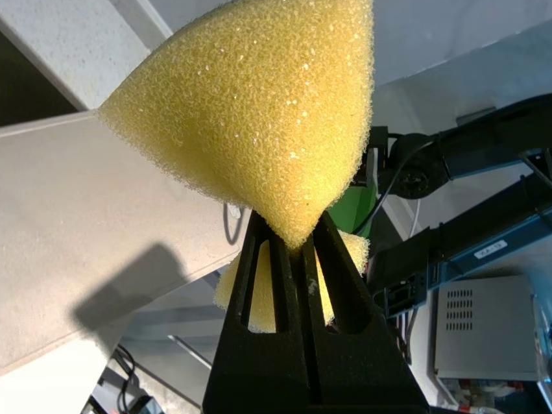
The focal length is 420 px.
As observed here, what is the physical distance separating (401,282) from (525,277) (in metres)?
0.90

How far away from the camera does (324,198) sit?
4.39 inches

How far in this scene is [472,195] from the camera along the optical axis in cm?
120.0

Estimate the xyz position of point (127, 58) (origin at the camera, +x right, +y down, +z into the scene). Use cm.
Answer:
(-21.1, -21.0, 59.7)

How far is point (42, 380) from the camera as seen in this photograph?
41.3cm

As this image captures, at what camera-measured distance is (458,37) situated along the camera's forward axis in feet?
1.70

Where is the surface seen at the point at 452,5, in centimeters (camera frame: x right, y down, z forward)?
(19.9, -22.7, 49.3)

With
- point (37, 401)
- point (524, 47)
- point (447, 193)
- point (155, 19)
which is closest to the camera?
point (37, 401)

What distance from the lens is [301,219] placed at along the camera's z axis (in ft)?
0.36

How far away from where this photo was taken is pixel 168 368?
125.2 cm

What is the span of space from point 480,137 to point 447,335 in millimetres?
977

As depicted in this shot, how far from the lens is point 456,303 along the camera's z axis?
4.446ft

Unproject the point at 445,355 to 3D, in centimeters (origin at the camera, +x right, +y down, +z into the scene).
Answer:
(50.6, 44.5, 127.0)

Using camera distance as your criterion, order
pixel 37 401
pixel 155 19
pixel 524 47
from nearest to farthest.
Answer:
1. pixel 37 401
2. pixel 155 19
3. pixel 524 47

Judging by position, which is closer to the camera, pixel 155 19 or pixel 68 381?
pixel 68 381

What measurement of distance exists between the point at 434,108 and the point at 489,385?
2.591ft

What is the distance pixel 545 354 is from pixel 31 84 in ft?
4.55

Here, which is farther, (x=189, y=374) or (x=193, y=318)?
(x=189, y=374)

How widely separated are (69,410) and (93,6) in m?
0.51

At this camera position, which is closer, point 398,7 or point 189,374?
point 398,7

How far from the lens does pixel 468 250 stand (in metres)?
0.56

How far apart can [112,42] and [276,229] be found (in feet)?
1.87

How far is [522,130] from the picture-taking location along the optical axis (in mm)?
483
